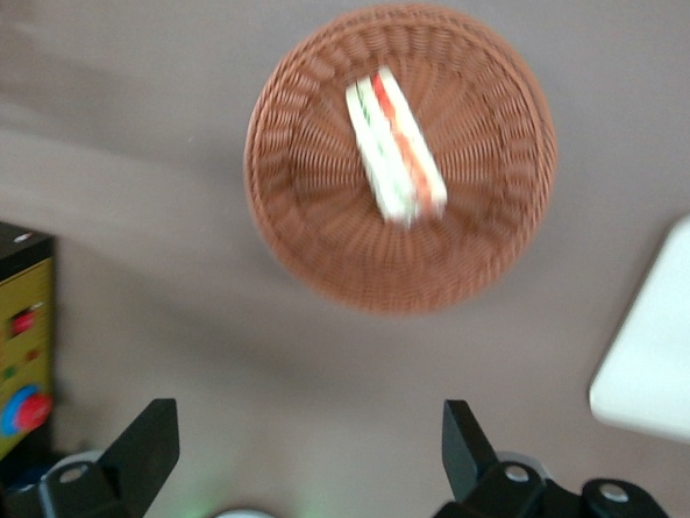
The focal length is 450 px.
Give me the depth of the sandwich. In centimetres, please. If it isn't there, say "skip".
around 38.7 centimeters
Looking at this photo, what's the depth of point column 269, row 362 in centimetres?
around 57.0 centimeters
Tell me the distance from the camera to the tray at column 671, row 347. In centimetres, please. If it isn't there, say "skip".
around 52.9 centimeters
